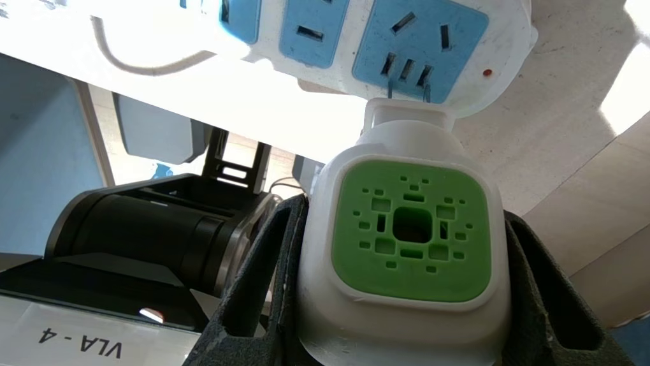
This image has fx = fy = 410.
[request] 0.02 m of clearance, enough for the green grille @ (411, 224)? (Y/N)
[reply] N
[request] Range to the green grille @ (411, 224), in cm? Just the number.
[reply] 10.7
